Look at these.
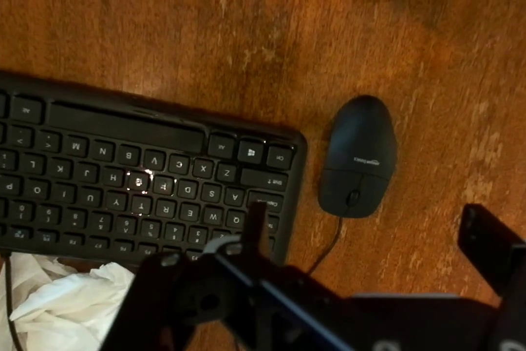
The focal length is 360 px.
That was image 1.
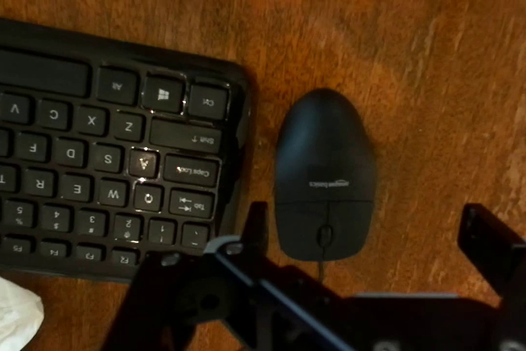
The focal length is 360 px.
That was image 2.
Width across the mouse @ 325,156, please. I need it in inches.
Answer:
2.3
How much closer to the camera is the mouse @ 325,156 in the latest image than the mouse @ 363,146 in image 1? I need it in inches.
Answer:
3.6
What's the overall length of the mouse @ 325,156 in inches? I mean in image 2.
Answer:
4.1
